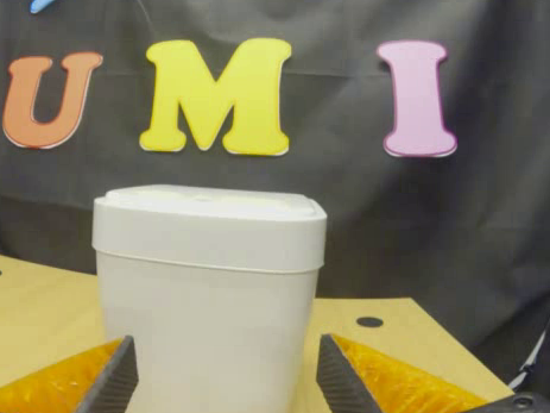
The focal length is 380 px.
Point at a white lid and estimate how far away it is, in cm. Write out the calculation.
Pixel: (214, 227)
Edge pixels: (94, 219), (325, 236)
Size in the image = sqrt((325 - 94)^2 + (236 - 219)^2) = 232 px
Real size: about 19.7 cm
Distance from the camera = focal length * real size / size in the image = 380 * 19.7 / 232 = 32.3 cm
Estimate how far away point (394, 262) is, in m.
0.804
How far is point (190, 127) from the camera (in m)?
0.889
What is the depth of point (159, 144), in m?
0.902
